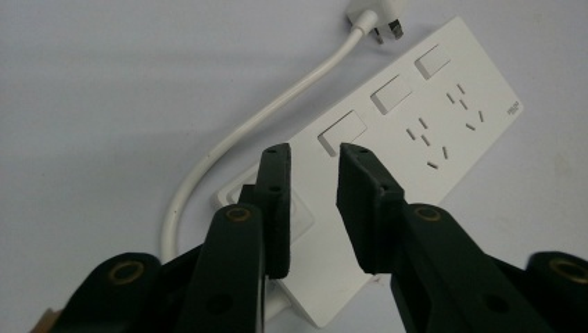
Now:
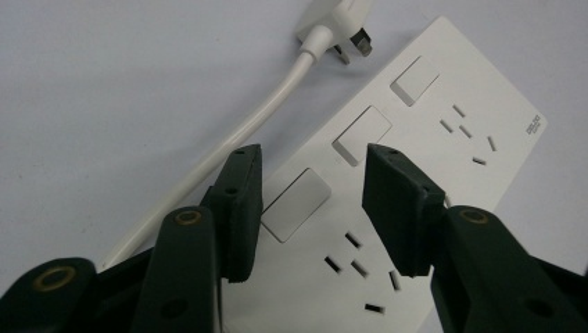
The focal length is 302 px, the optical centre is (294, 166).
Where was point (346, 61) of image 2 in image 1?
[380, 41]
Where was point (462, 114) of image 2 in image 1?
[463, 91]
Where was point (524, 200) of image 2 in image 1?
[499, 167]
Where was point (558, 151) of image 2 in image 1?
[530, 136]
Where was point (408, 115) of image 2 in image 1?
[424, 86]
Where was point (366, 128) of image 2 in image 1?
[395, 89]
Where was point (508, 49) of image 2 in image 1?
[505, 51]
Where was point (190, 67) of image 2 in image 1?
[267, 28]
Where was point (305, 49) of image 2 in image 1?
[358, 26]
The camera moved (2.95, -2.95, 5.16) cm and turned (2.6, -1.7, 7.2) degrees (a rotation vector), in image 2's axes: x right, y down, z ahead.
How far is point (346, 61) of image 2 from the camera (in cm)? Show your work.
In image 1: (380, 41)
Lens distortion: small
Without the rotation = (380, 41) rotated by (-2.6, 1.7, -7.2) degrees = (373, 46)
Shift in x = 373 - 346 = 27 px
Pixels from centre = 373 - 294 = 79 px
Depth = (focal length * move right - pixels from centre * move ahead) / shift = (302 * 2.95 - 79 * 5.16) / 27 = (890.9 - 407.64) / 27 = 483.26 / 27 = 17.9 cm
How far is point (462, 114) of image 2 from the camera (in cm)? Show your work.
In image 1: (463, 91)
Lens distortion: small
Without the rotation = (463, 91) rotated by (-2.6, 1.7, -7.2) degrees = (463, 83)
Shift in y = 83 - 114 = -31 px
Pixels from centre = 83 - 166 = -83 px
Depth = (focal length * move down - pixels from centre * move ahead) / shift = (302 * (-2.95) - (-83) * 5.16) / (-31) = (-890.9 - (-428.28)) / (-31) = -462.62 / (-31) = 14.9 cm
